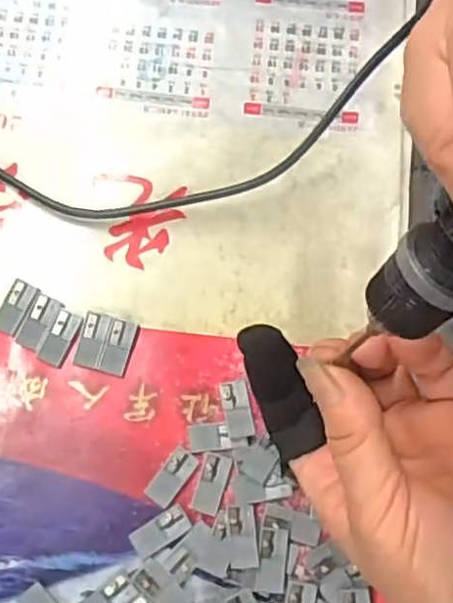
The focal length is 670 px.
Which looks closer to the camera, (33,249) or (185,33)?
(33,249)

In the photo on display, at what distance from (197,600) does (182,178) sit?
211 millimetres

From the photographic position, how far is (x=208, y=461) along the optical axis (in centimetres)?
31.8

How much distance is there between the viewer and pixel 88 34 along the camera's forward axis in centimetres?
37.9

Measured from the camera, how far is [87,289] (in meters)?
0.338

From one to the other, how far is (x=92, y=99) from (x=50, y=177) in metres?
0.054

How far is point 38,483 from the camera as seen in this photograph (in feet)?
1.031

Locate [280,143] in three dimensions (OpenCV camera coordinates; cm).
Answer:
(2.9, -8.6, 36.8)

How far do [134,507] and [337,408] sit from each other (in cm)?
12.8

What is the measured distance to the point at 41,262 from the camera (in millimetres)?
340

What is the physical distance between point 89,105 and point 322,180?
5.28 inches

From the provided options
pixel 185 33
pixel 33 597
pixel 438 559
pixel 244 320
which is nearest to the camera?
pixel 438 559

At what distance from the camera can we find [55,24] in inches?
14.94

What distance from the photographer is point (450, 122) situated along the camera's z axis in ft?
0.489

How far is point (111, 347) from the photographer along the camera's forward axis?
331 millimetres

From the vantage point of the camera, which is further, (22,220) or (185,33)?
(185,33)

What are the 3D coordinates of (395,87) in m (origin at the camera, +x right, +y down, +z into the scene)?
(0.093, -0.117, 0.373)

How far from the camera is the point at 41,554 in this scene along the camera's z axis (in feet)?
1.003

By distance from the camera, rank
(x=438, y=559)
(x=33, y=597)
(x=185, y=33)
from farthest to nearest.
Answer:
(x=185, y=33) > (x=33, y=597) > (x=438, y=559)

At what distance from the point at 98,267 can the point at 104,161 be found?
0.194ft

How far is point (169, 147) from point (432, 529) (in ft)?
0.771

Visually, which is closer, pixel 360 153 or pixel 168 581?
pixel 168 581

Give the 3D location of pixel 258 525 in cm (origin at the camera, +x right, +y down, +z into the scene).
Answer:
(1.5, 10.4, 30.9)
